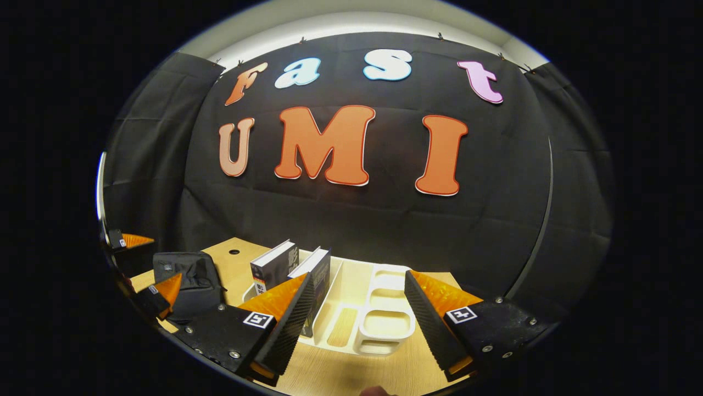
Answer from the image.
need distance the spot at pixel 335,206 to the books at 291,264 30.2 centimeters
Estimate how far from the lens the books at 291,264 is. 35.6 centimeters
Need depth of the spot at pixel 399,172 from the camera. 53.2 centimeters
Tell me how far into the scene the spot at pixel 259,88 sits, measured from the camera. 56.3 centimeters
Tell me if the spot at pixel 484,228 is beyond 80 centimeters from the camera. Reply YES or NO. NO
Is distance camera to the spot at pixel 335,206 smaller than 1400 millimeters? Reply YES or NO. YES
